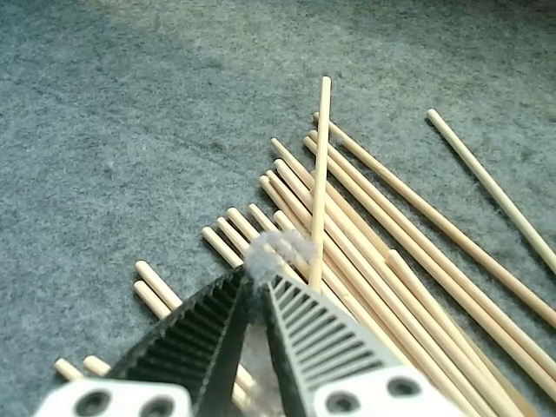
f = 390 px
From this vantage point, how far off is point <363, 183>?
8.1 inches

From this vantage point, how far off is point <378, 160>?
8.7 inches

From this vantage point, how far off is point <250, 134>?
9.1 inches

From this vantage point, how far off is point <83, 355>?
6.6 inches

